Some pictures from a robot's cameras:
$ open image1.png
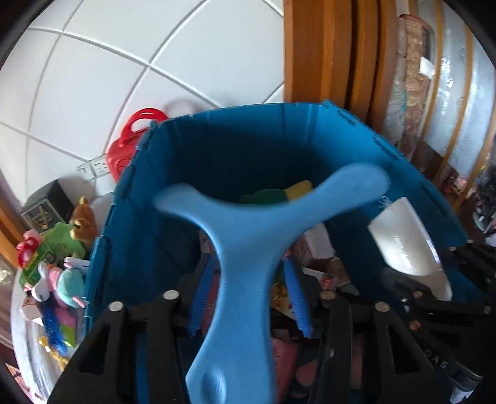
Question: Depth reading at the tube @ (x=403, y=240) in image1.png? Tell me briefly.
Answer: Somewhere near 103 mm.

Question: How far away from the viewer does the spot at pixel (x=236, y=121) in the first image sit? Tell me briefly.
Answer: It's about 371 mm away.

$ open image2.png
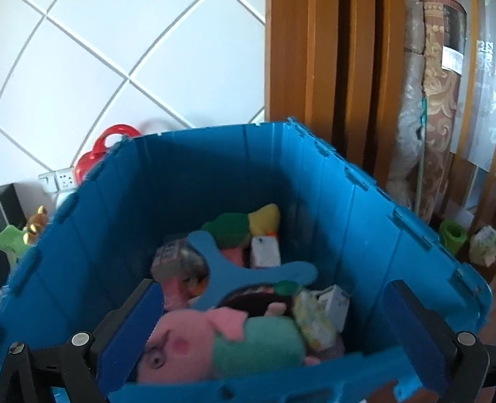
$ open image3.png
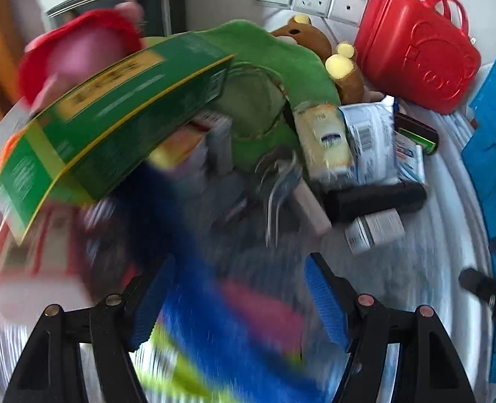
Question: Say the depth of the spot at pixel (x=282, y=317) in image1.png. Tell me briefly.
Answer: Its depth is about 260 mm.

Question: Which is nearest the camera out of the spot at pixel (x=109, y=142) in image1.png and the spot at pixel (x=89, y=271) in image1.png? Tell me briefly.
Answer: The spot at pixel (x=89, y=271) in image1.png.

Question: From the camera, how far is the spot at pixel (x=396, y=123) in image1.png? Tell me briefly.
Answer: Its depth is about 595 mm.

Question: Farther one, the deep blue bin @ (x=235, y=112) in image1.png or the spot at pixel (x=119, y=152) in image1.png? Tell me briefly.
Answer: My answer is the spot at pixel (x=119, y=152) in image1.png.

